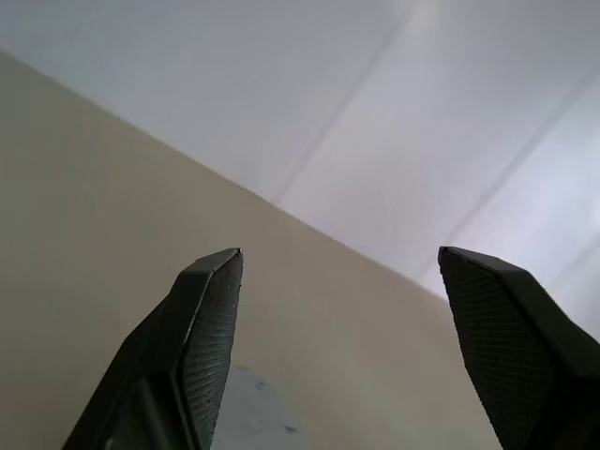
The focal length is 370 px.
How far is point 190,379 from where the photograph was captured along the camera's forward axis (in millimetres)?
63

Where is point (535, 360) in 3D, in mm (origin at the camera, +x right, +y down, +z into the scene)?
(40, 23, 62)

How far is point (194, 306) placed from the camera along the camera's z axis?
68 millimetres

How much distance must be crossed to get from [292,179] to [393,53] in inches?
9.79

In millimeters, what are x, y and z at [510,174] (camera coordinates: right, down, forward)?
(409, -100, 718)

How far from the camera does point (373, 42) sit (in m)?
0.549

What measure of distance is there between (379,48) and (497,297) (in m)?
0.561

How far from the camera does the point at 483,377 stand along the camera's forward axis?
79mm

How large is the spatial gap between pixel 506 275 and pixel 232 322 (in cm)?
6.5

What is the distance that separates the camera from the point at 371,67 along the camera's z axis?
22.22 inches

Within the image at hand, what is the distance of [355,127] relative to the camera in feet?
1.976

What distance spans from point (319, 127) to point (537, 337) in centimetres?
56.0

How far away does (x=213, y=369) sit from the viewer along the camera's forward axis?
0.245 ft

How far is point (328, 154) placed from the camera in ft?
2.021

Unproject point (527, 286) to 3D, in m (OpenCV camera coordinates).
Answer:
(0.045, 0.012, 0.073)

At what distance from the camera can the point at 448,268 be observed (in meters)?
0.099

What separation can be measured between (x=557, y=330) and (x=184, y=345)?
63 millimetres

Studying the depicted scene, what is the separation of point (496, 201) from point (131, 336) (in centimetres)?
79.5
